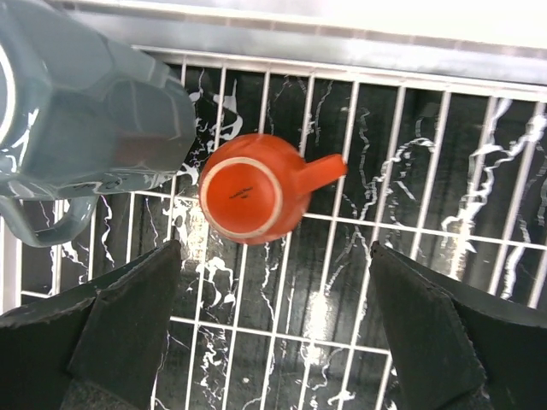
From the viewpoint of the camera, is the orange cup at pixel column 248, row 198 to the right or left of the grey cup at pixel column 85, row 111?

right

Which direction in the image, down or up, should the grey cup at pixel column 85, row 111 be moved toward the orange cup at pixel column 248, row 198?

down

